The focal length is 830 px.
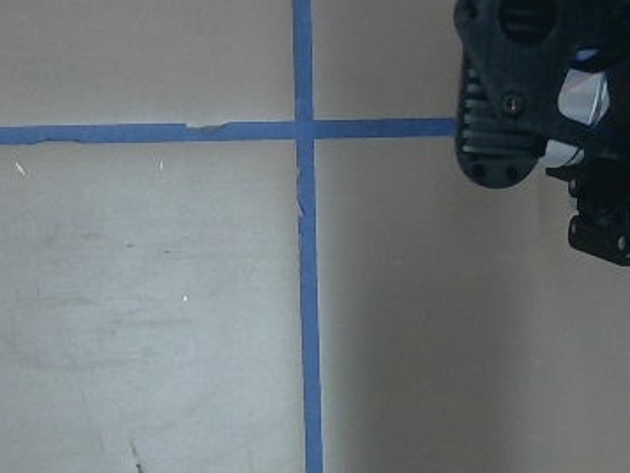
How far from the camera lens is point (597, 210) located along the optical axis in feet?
1.036

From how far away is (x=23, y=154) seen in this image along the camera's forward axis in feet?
1.496

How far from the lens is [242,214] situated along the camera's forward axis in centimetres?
45.7

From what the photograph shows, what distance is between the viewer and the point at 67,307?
1.528 feet

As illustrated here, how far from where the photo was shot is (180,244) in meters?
0.460

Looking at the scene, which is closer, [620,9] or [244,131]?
[620,9]

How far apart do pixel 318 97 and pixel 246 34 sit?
4.9 cm

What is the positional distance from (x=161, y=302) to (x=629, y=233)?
265 mm

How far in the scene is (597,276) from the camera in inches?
17.90

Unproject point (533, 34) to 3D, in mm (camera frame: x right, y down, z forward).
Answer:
(57, -53, 219)

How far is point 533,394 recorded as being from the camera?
46.5cm

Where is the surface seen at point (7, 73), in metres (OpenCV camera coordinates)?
(-0.161, -0.085, 0.451)

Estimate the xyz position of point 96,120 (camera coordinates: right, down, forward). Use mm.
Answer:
(-116, -61, 453)

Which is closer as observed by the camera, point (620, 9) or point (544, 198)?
point (620, 9)

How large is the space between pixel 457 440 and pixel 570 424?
66 mm

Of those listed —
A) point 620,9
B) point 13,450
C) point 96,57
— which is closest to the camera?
point 620,9

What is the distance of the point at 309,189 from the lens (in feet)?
1.489

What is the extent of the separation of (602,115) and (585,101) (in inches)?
0.40

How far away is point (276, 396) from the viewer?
1.539 feet

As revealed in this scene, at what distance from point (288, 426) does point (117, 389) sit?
0.099m

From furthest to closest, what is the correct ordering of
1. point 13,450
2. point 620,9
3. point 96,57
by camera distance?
point 13,450, point 96,57, point 620,9

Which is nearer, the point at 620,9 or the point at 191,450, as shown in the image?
the point at 620,9

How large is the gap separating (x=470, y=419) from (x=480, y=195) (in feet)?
0.424
